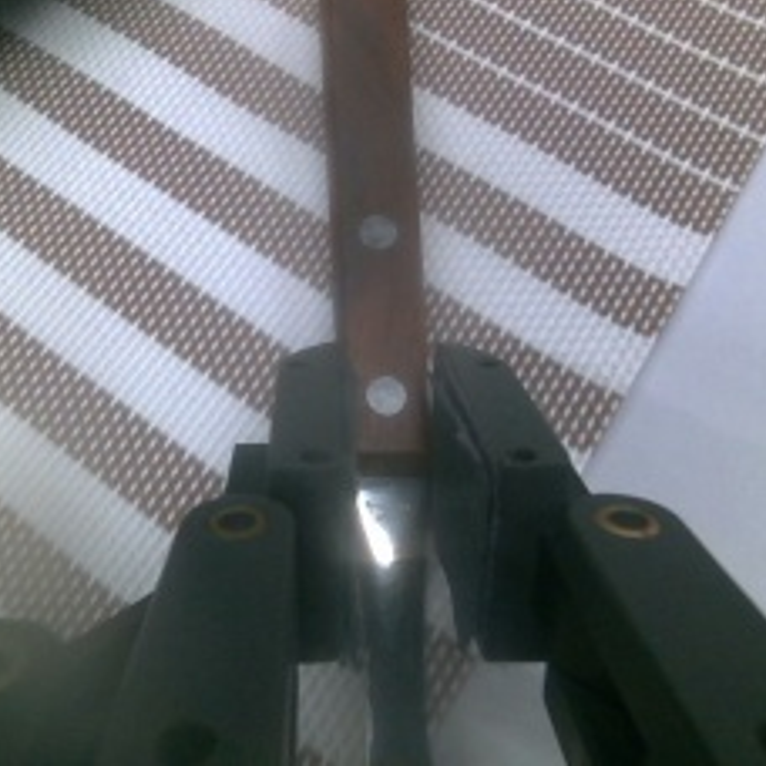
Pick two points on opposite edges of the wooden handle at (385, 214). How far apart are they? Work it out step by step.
Actual size ≈ 1.2 cm
Edge pixels: (330, 218), (417, 213)
Size in the image = sqrt((417 - 330)^2 + (218 - 213)^2) = 87 px
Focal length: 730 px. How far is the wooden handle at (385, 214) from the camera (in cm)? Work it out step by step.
Distance from the camera = focal length * actual size / size in the image = 730 * 1.2 / 87 = 10.1 cm
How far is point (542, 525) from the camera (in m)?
0.07
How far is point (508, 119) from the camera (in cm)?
13.1
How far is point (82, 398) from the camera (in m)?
0.12
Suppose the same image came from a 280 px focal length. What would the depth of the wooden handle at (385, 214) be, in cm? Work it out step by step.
Distance from the camera = focal length * actual size / size in the image = 280 * 1.2 / 87 = 3.9 cm
